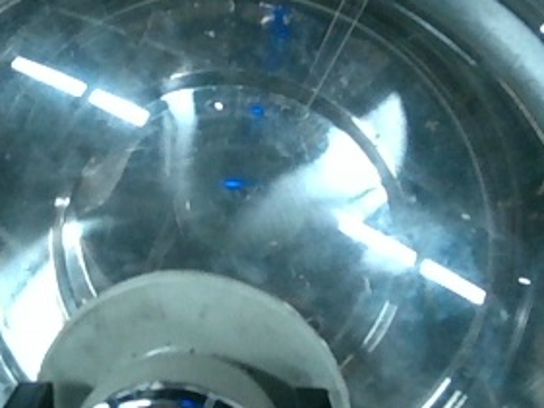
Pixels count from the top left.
distance from camera to the lid at [233, 161] = 25.7cm
the spot at pixel [306, 6] or the spot at pixel [357, 256] farther away = the spot at pixel [357, 256]
closest to lens, the spot at pixel [28, 399] or the spot at pixel [326, 118] = the spot at pixel [28, 399]
lens-to-spot at pixel [409, 173] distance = 24.6cm
the lid at [233, 161] → the spot at pixel [326, 118] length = 3.5cm
the spot at pixel [349, 296] vs the spot at pixel [535, 178] depth delta = 5.9cm
